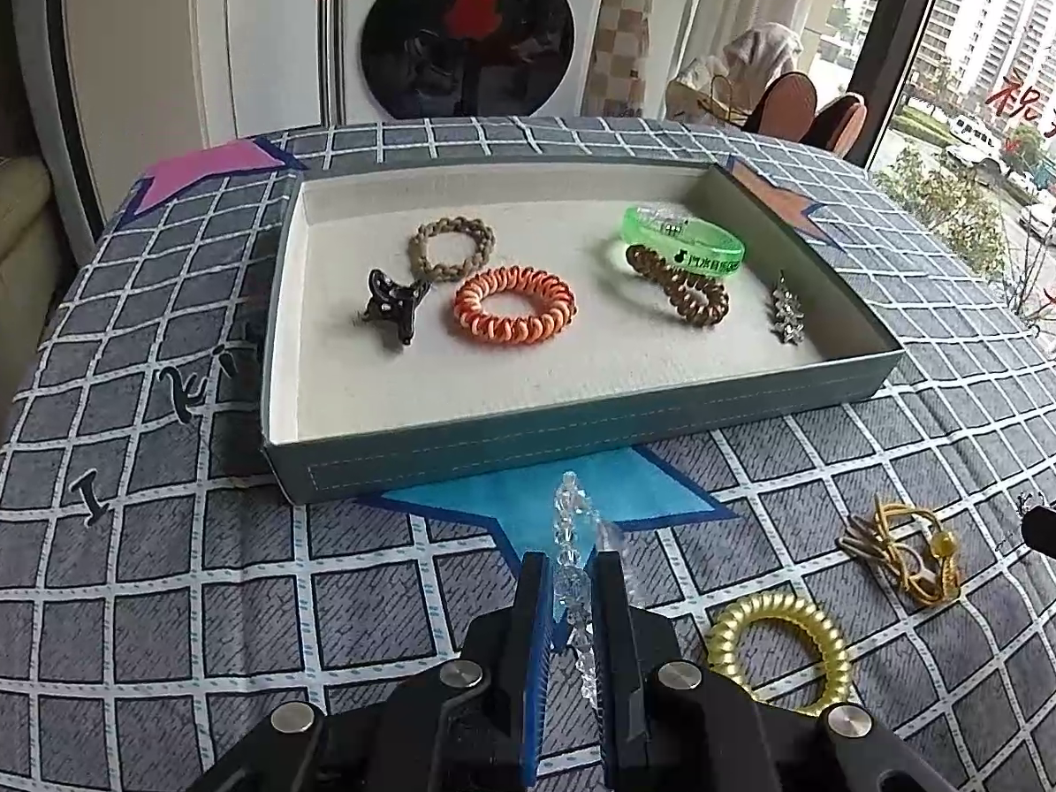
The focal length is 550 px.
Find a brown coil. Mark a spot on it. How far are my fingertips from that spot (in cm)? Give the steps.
Where the fingertips would meet: at (572, 571), depth ~ 13.1 cm
Brown coil: at (679, 289), depth ~ 26.7 cm
Ahead = object depth - fingertip depth = 26.7 - 13.1 = 13.6 cm
Right of the fingertips ~ 5.4 cm
Down from the fingertips ~ -10.5 cm
Distance = sqrt(ahead**2 + right**2 + down**2) = sqrt(13.6**2 + 5.4**2 + (-10.5)**2) = 18.0 cm
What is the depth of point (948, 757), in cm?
14.5
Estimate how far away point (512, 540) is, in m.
0.19
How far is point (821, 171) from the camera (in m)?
0.52
